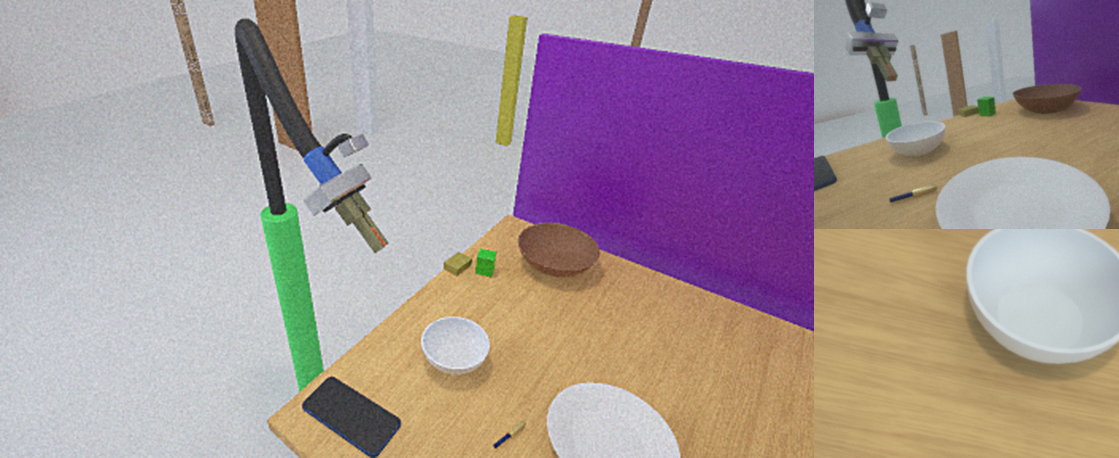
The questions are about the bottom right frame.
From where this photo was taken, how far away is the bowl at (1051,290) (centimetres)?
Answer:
39 cm
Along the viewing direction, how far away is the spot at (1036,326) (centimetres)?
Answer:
37 cm
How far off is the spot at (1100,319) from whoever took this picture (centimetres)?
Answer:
37 cm
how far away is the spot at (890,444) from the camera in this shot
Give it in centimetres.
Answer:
31 cm
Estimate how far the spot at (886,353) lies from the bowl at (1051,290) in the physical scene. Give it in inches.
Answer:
5 in
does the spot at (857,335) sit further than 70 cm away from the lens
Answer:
No
